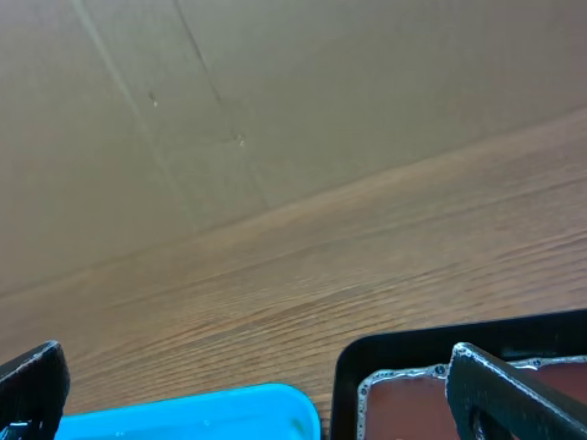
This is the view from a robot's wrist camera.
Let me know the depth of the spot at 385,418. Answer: 26.5 cm
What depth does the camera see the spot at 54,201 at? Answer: 70.2 cm
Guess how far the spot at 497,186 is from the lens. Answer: 47.1 cm
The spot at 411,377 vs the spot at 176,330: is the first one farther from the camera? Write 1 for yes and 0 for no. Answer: 0
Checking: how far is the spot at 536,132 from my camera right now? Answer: 54.7 cm
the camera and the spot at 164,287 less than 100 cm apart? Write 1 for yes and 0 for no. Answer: 1
